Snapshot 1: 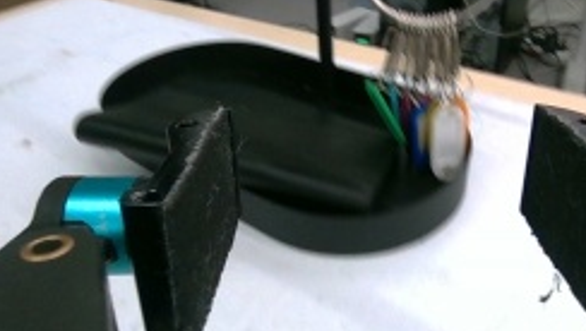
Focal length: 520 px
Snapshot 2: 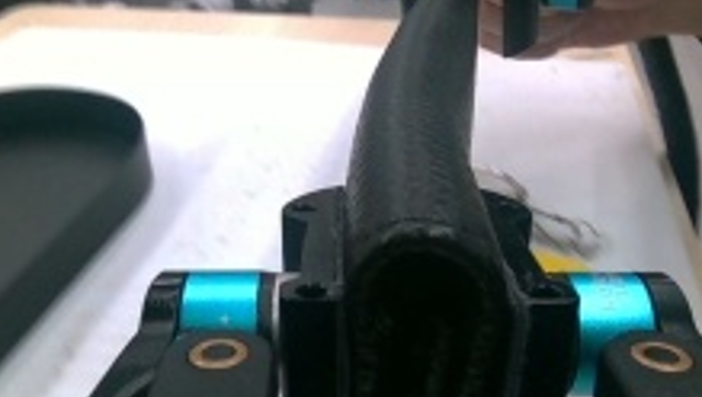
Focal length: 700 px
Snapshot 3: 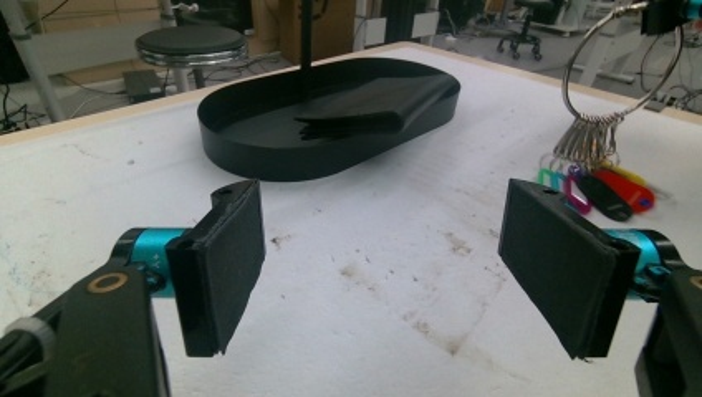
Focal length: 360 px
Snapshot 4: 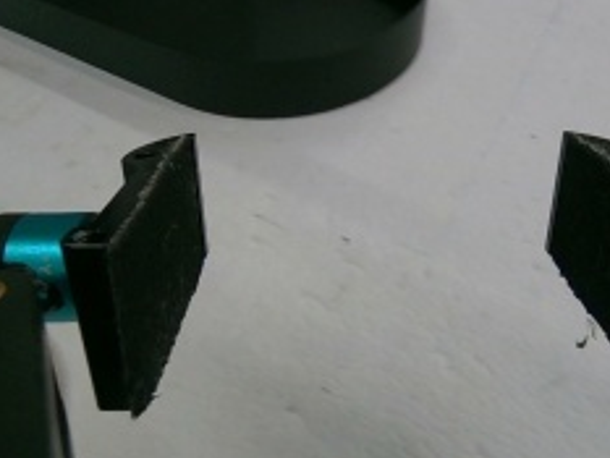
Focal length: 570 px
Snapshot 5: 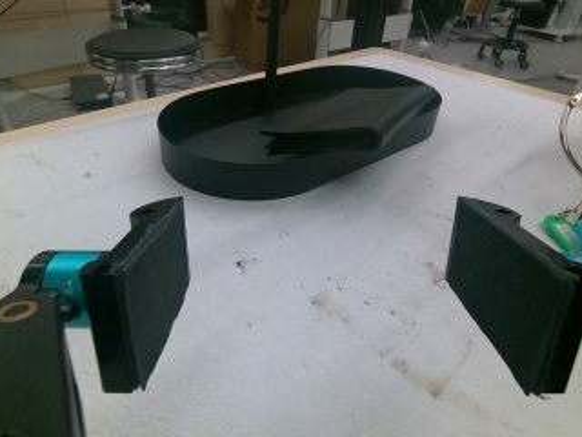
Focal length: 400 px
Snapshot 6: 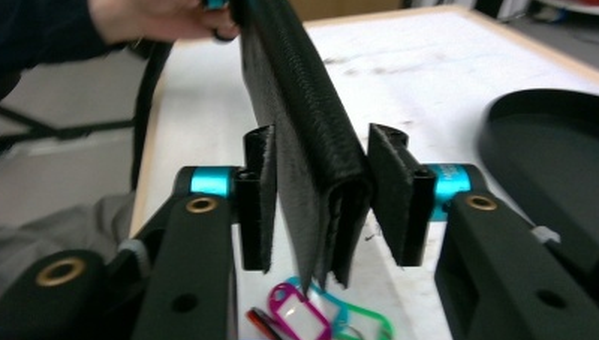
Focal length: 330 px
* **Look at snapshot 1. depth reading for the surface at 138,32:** 60.3cm
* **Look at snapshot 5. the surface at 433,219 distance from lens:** 27.9cm
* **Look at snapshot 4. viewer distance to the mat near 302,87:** 23.6cm
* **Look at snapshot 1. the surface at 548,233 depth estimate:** 10.4cm
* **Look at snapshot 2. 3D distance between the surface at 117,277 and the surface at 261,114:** 17.5cm
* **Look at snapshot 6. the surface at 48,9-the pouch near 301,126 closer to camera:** the pouch near 301,126
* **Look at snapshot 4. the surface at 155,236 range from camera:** 8.6cm
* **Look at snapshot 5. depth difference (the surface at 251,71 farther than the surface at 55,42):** 103.1cm
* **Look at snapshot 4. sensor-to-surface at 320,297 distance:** 18.8cm
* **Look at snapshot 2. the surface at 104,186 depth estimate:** 33.5cm
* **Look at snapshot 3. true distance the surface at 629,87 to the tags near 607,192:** 309.7cm
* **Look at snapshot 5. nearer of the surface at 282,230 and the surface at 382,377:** the surface at 382,377
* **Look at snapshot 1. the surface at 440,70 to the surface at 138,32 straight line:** 40.4cm
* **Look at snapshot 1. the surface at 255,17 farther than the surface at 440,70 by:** 216.6cm
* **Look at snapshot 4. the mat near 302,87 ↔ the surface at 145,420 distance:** 14.1cm
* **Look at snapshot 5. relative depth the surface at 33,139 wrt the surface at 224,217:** 7.4cm
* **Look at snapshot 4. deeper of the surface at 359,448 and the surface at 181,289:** the surface at 359,448
